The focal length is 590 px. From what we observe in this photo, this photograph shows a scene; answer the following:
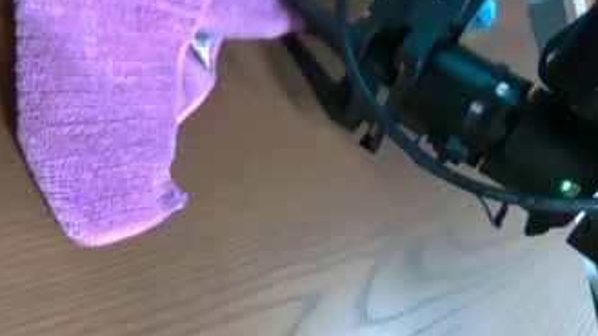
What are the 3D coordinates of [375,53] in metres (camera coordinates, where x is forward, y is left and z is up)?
(0.329, -0.040, 0.061)

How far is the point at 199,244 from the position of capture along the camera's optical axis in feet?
1.103

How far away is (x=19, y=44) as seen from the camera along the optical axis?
0.825ft

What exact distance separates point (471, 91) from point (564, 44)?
4.7 cm

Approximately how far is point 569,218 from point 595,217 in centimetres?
3.4

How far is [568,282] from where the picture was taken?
0.827 metres

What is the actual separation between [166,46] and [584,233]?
228mm

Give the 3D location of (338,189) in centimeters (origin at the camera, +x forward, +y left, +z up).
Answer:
(45.2, -2.8, -1.7)

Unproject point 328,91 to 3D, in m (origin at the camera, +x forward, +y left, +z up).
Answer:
(0.382, -0.017, 0.048)

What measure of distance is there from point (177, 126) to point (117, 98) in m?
0.058

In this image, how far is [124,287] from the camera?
0.960 ft

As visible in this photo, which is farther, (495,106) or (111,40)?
(495,106)

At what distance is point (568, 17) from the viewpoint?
43.41 inches

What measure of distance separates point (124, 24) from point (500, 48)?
0.595 m

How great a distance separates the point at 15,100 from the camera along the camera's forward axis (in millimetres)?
266

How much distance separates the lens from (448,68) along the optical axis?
1.082 ft

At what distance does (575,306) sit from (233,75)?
0.664 meters

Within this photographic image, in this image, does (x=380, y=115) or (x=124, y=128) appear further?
(x=380, y=115)

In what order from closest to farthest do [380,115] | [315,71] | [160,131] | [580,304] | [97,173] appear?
[97,173] < [160,131] < [380,115] < [315,71] < [580,304]

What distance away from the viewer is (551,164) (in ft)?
1.045

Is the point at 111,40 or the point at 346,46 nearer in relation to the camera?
the point at 111,40

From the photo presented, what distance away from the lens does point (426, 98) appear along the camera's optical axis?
0.333m

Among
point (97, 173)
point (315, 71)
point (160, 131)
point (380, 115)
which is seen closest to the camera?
point (97, 173)
